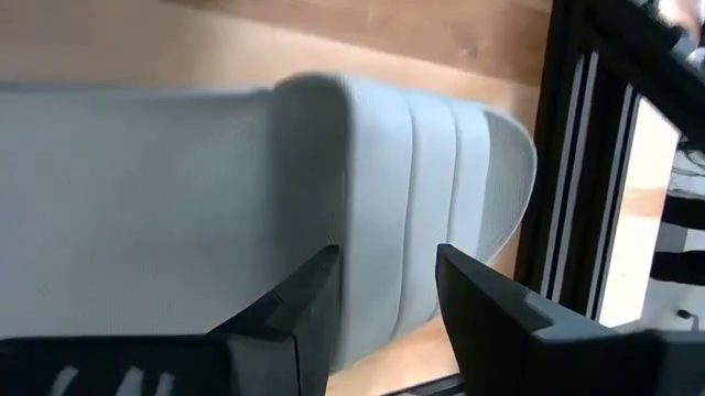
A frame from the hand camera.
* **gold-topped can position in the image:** Not in frame
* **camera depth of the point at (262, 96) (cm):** 12.6
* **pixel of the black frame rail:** (572, 165)
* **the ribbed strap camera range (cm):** 10.8
